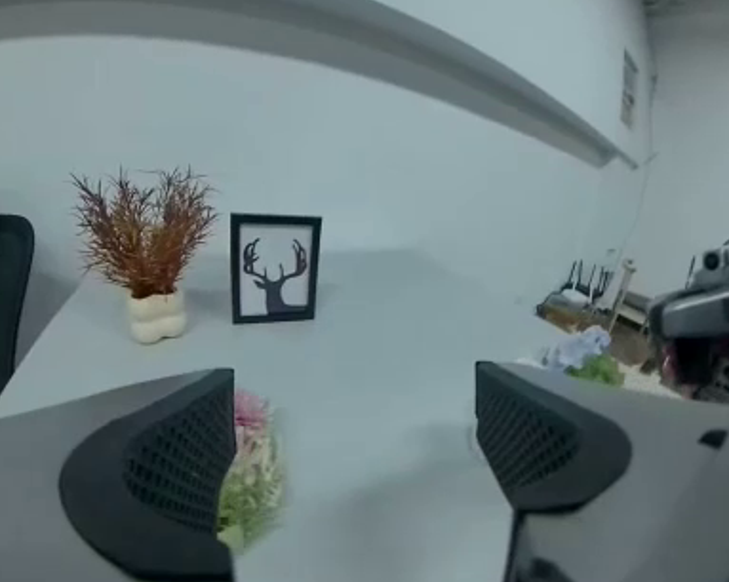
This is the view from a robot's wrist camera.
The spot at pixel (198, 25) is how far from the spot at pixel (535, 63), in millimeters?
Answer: 1145 mm
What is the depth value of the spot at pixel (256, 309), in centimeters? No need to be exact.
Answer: 50 cm
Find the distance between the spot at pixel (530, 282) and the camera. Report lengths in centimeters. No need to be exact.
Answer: 161 cm
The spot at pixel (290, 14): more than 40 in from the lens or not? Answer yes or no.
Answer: No
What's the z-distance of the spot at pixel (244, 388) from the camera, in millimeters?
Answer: 366 mm
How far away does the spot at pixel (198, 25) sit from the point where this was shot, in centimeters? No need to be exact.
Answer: 45 cm
